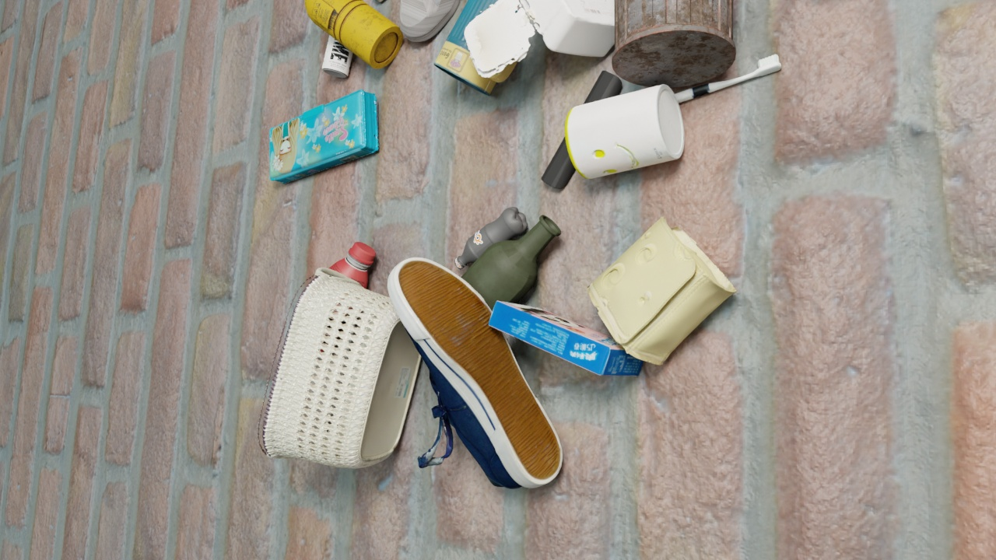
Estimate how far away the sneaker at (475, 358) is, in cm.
81.9
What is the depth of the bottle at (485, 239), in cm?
89.5
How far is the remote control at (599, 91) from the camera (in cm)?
84.9
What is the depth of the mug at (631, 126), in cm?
77.7
